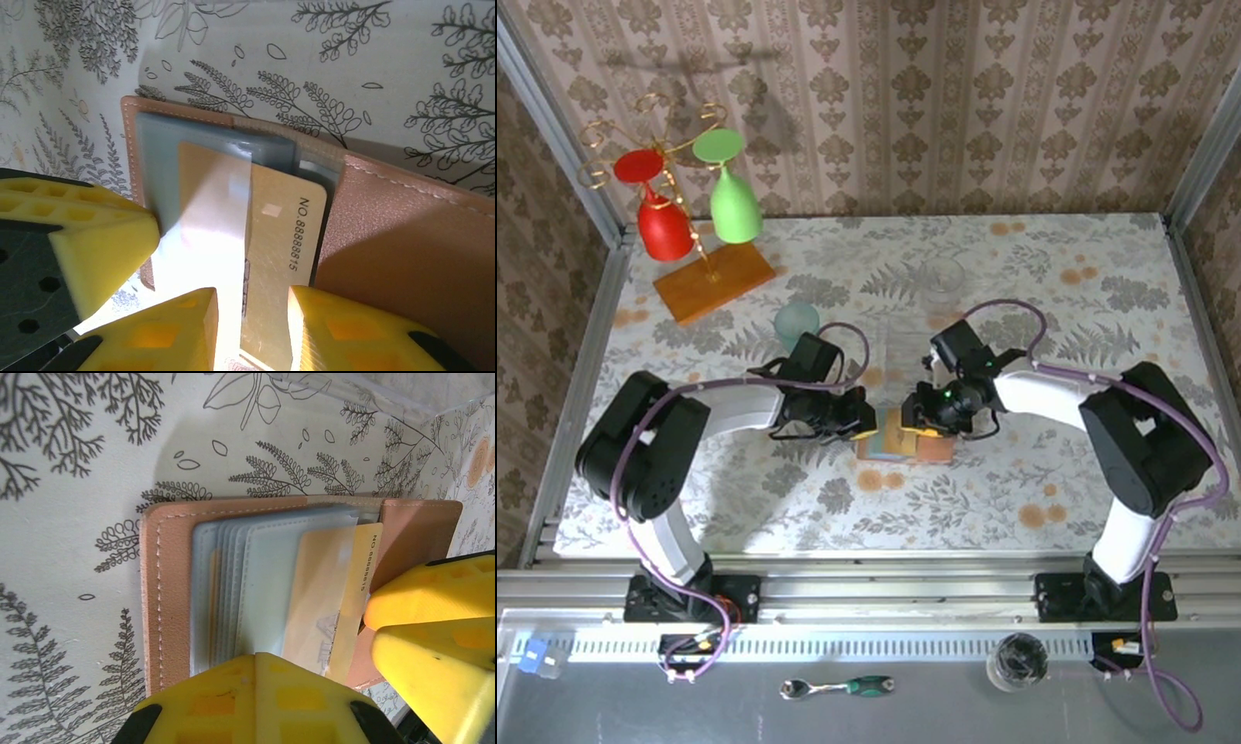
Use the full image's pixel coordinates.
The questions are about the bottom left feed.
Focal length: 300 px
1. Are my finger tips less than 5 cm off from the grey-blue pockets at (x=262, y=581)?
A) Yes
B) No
A) Yes
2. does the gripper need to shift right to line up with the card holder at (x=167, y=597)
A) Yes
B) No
B) No
